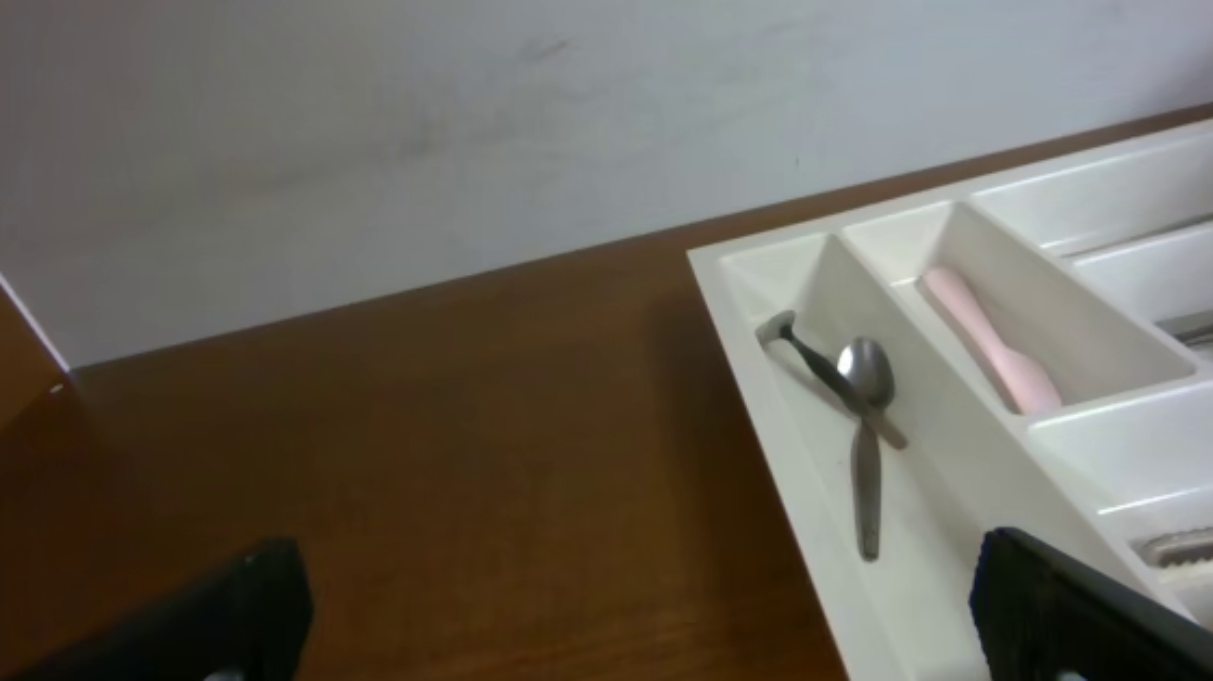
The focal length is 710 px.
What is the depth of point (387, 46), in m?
0.55
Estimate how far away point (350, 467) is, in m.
0.43
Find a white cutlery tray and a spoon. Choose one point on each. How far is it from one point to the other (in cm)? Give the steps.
White cutlery tray: at (1188, 441), depth: about 27.1 cm
Spoon: at (858, 380), depth: about 36.9 cm
Gap in the image plane: about 10.1 cm
Depth gap = 36.9 - 27.1 = 9.8 cm
Straight-line distance = sqrt(gap in the image plane^2 + depth gap^2) = sqrt(10.1^2 + 9.8^2) = 14.1 cm
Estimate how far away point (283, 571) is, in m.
0.09
